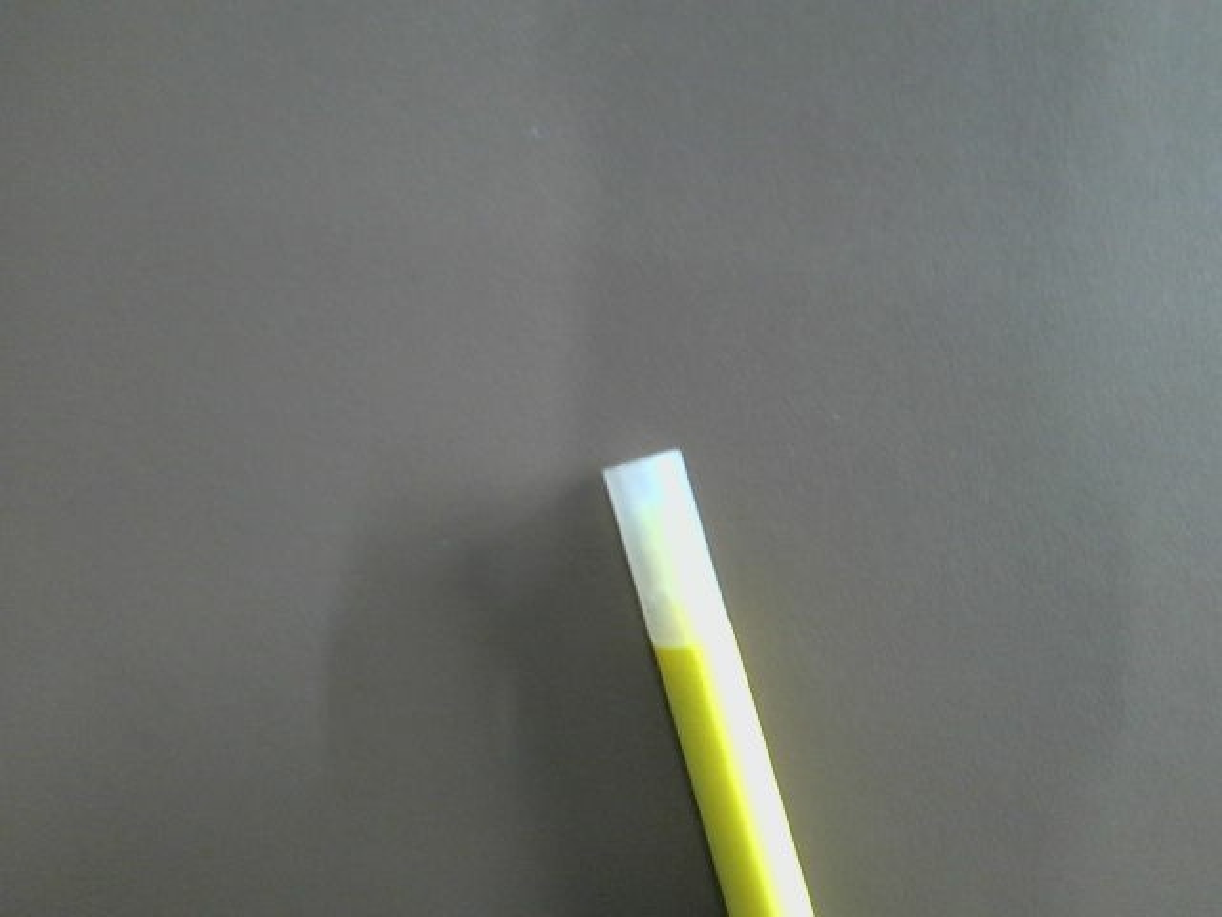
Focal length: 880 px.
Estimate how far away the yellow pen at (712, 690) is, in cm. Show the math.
Real size ≈ 1.6 cm
Edge pixels: (666, 704), (747, 681)
Size in pixels = sqrt((747 - 666)^2 + (704 - 681)^2) = 84 px
Depth = focal length * real size / size in pixels = 880 * 1.6 / 84 = 16.8 cm
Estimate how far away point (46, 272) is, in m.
0.17
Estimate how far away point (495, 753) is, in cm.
17.6
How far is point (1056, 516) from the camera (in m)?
0.18
